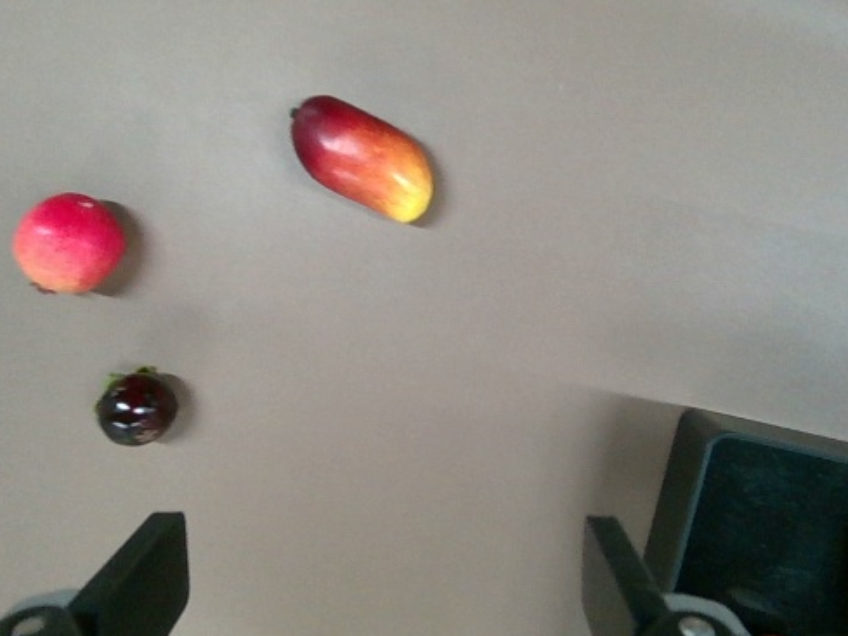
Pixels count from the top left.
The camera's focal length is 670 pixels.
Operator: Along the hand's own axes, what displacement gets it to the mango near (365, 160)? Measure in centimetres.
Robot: Using the gripper's own axes, the move from the fingertips to the mango near (365, 160) is 3.5cm to the left, 13.2cm up and 33.4cm forward.
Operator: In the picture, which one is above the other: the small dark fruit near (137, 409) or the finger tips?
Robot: The small dark fruit near (137, 409) appears above the finger tips in the picture.
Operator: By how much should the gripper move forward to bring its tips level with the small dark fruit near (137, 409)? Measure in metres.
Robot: It's 0.365m.
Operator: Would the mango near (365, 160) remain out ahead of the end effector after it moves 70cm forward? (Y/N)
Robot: N
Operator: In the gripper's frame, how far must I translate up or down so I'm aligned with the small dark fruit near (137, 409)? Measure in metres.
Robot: In the end effector's frame, the vertical correction needed to align with the small dark fruit near (137, 409) is 0.060m down.
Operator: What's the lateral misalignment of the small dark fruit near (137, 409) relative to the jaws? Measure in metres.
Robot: For the small dark fruit near (137, 409): 0.221m to the left.
